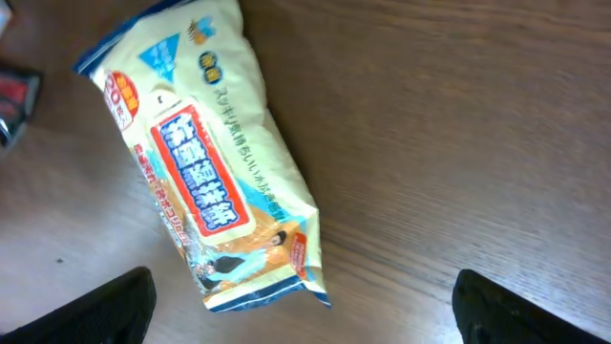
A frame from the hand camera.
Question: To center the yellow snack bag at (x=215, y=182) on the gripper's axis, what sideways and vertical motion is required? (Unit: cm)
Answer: 5.8 centimeters left and 2.1 centimeters down

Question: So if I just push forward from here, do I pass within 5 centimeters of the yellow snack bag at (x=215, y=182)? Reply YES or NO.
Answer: NO

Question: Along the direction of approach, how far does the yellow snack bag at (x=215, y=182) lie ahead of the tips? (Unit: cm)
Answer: approx. 11.1 centimeters

